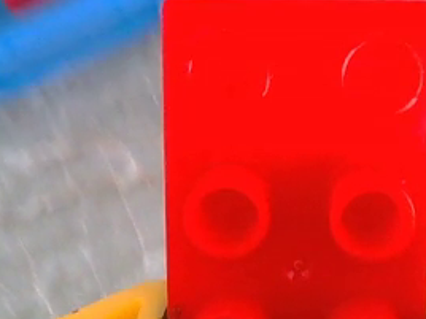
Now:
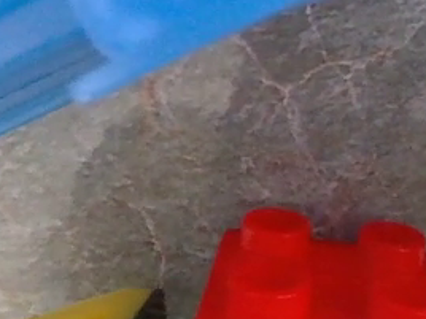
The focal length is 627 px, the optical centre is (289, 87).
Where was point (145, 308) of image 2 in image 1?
on the gripper
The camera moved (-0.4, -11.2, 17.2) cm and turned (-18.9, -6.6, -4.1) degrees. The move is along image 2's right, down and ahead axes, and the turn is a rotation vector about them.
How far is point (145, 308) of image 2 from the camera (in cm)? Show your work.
Same point in image 1: it moves with the camera, so can't triangulate
Estimated depth ≈ 8.1 cm
